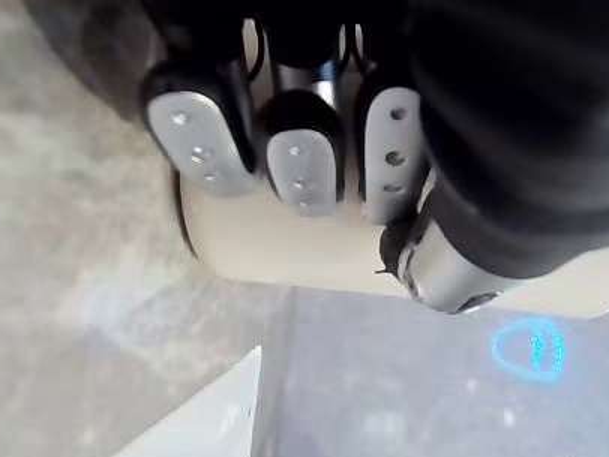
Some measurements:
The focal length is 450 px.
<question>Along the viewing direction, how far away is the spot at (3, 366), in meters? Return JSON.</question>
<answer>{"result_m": 0.099}</answer>
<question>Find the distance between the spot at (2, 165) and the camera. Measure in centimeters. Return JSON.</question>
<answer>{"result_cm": 9.1}</answer>
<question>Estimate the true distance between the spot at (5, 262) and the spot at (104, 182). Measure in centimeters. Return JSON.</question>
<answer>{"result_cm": 3.1}</answer>
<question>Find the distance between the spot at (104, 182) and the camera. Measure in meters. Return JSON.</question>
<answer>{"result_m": 0.119}</answer>
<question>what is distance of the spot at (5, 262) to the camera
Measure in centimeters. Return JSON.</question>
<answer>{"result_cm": 9.5}</answer>
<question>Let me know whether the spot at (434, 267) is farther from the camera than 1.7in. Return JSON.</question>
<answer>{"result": true}</answer>
